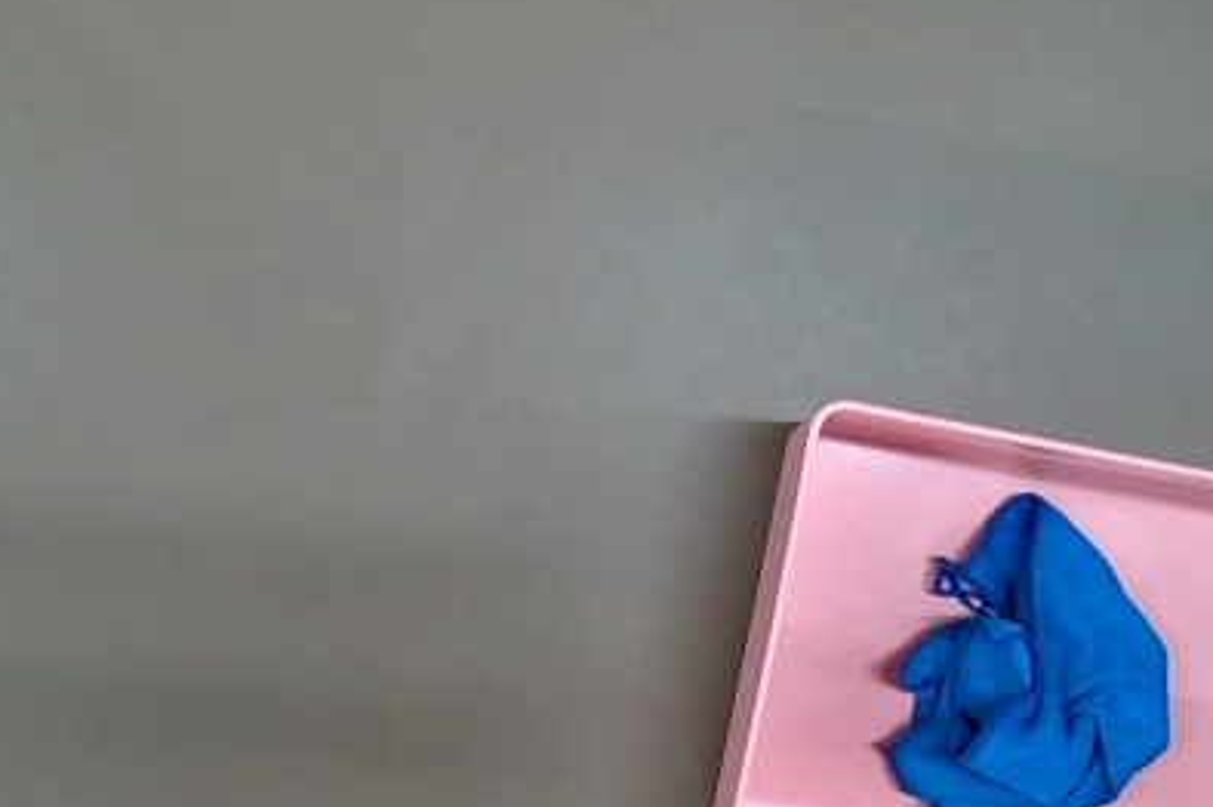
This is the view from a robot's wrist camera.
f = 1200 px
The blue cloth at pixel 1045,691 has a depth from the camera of 584 mm.
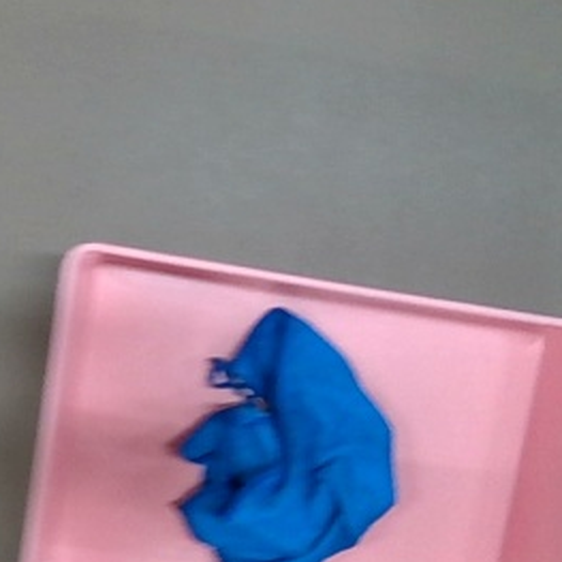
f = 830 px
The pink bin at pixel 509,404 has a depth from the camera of 555 mm.
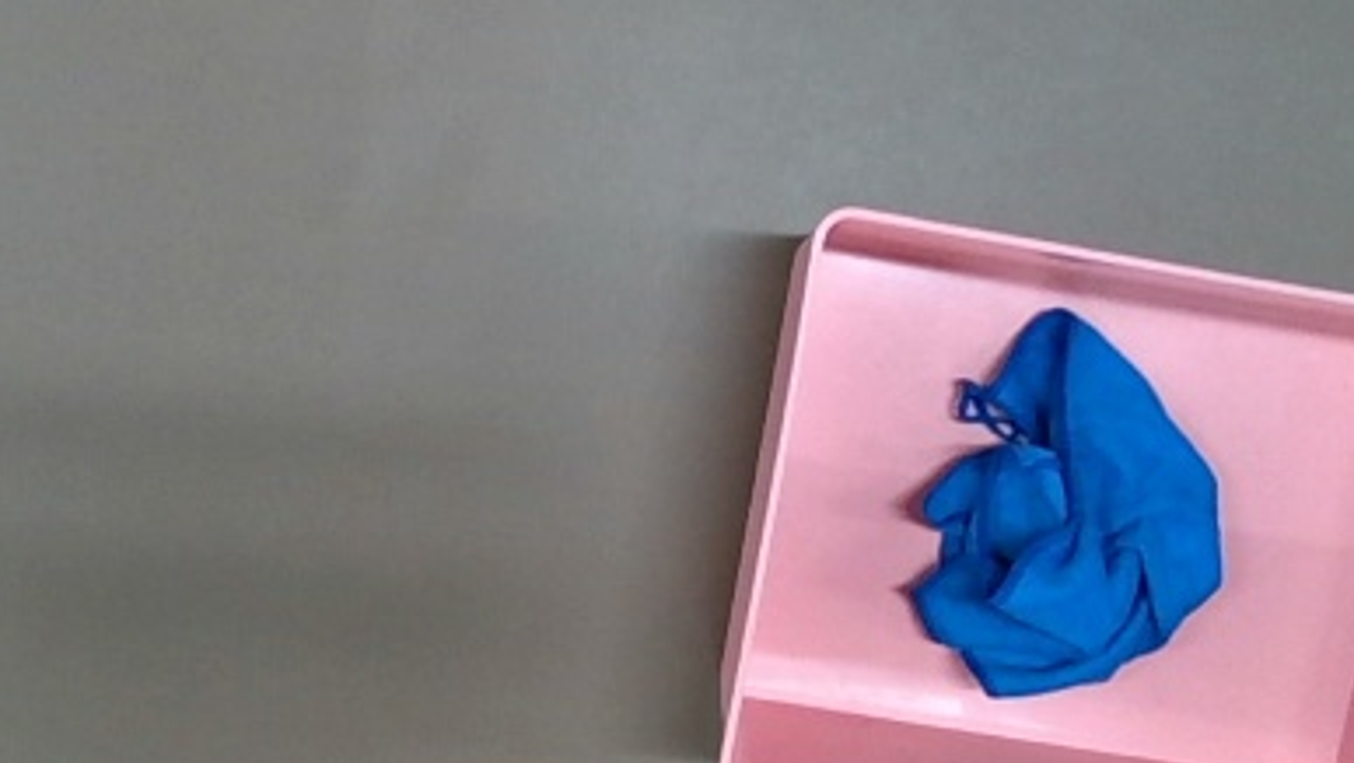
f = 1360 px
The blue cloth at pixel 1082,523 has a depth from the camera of 605 mm.
